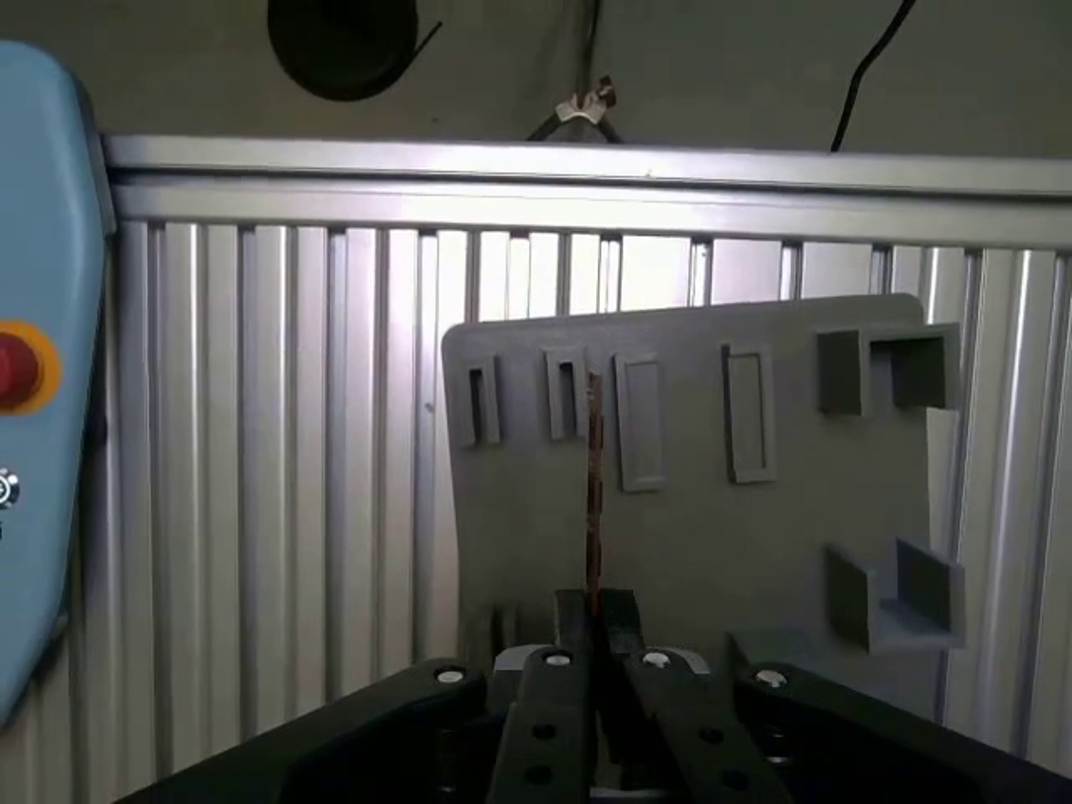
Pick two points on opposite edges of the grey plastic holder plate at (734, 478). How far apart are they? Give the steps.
Actual size ≈ 20.5 cm
Edge pixels: (456, 502), (924, 470)
Size in the image = √((924 − 456)² + (502 − 470)²) = 469 px
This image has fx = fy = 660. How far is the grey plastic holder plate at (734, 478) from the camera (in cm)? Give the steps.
Depth = focal length × actual size ÷ size in the image = 660 × 20.5 ÷ 469 = 28.8 cm
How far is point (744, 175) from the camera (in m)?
0.28
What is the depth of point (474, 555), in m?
0.29
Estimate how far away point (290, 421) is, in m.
0.29
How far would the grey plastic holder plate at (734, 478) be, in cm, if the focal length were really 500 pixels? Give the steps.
Depth = focal length × actual size ÷ size in the image = 500 × 20.5 ÷ 469 = 21.9 cm
